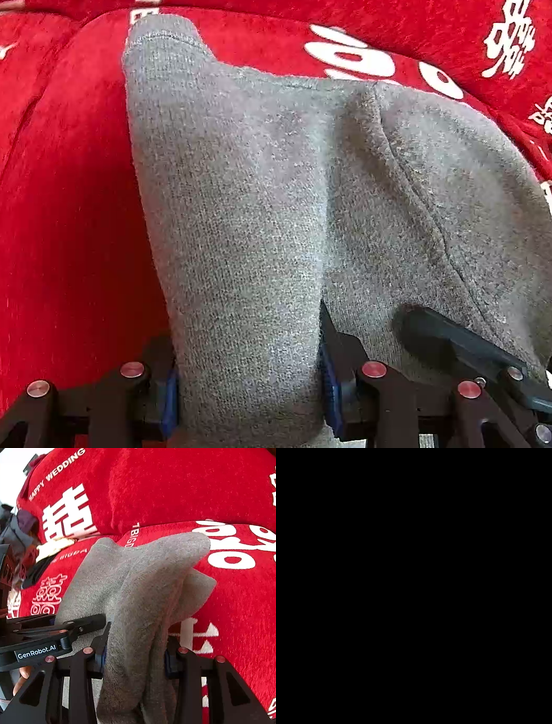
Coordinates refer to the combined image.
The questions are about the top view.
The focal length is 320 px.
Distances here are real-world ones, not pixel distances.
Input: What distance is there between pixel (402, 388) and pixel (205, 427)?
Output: My estimate is 5.5cm.
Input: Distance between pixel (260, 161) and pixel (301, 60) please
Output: They're about 27.0cm apart.
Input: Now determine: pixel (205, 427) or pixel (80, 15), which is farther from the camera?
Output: That's pixel (80, 15).
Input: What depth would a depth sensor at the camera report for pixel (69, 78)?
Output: 24.4cm, roughly.
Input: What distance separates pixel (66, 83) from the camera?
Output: Roughly 24.1cm.
